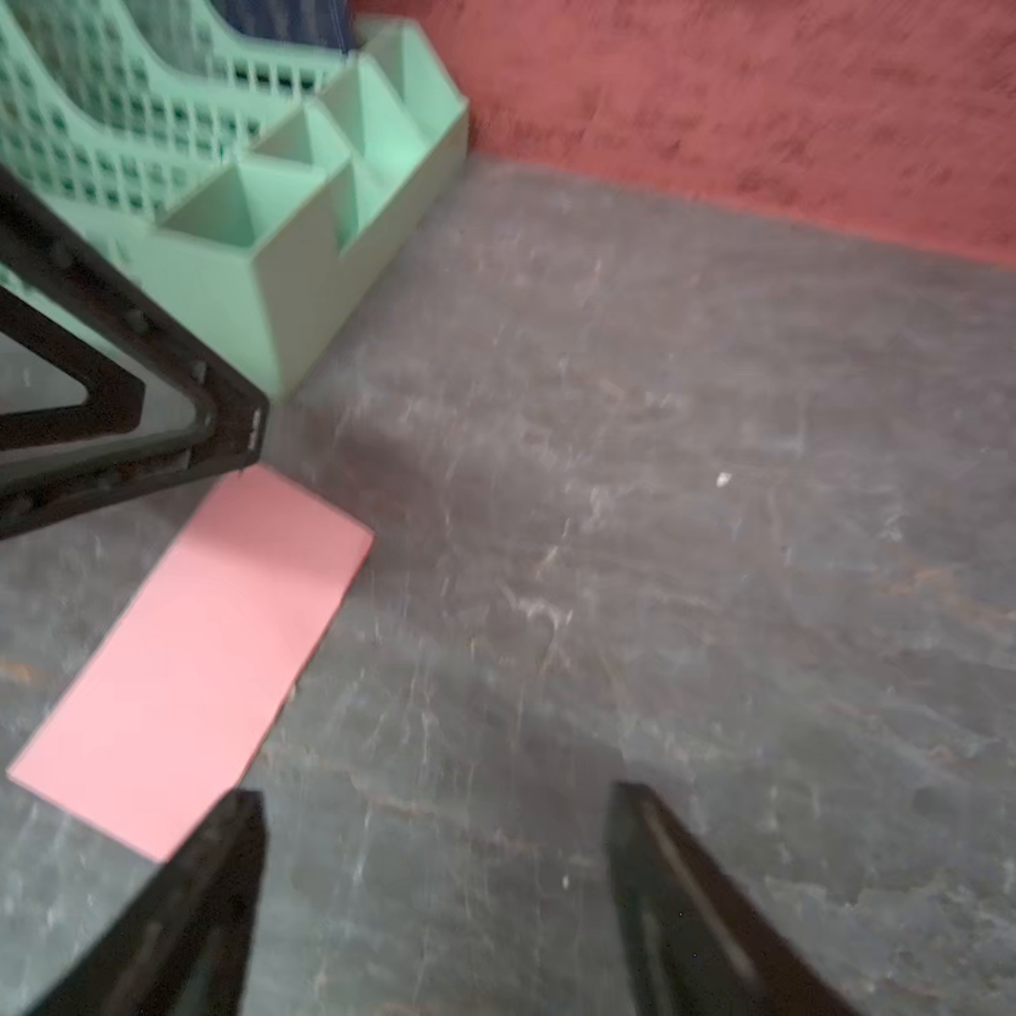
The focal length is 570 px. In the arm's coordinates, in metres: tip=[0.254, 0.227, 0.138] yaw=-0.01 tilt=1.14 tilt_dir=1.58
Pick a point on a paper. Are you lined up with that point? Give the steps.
Paper: at (197, 667)
Where the gripper would land, going straight down: (447, 909)
Error right in the picture ~ -0.107 m
Error up in the picture ~ 0.080 m
Picture right, in the arm's axes = (cos(yaw), sin(yaw)) = (cos(-0.01), sin(-0.01)) = (1.000, -0.010)
Picture up, in the arm's axes = (-sin(yaw), cos(yaw)) = (0.010, 1.000)
Move = error right * picture right + error up * picture up = -0.107 * (1.000, -0.010) + 0.080 * (0.010, 1.000) = (-0.106, 0.081) m
Goal = tip + move = (0.254, 0.227) + (-0.106, 0.081) = (0.148, 0.308) m
Length of the move = sqrt((-0.106)**2 + 0.081**2) = 0.133 m
Lined up (within 0.02 m)? 0.133 >= 0.02, so no
